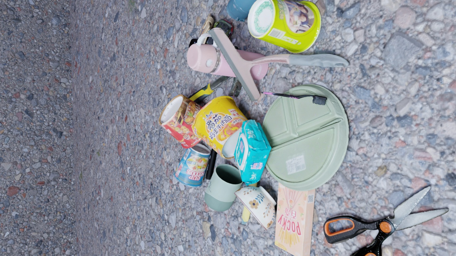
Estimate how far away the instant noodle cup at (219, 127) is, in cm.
83.1
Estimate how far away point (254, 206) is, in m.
0.736
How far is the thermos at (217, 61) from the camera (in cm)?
75.6
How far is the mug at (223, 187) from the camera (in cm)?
88.9
